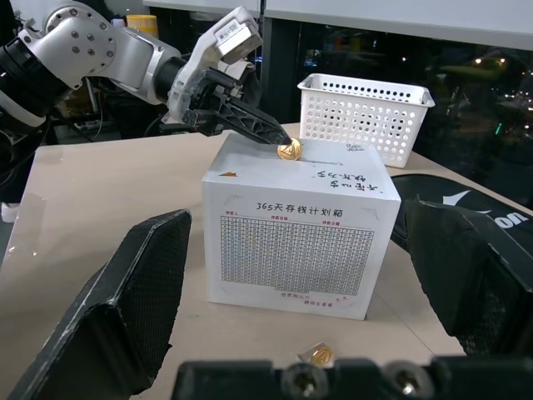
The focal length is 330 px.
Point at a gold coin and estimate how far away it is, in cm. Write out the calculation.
Location: (289, 149)
Edges: (276, 149), (301, 149)
Size in the image = 301 − 276 = 25 px
Actual size ≈ 2.3 cm
Distance = focal length × actual size ÷ size in the image = 330 × 2.3 ÷ 25 = 30.4 cm
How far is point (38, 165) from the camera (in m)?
0.565
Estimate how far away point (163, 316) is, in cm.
7.7
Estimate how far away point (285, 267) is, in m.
0.295
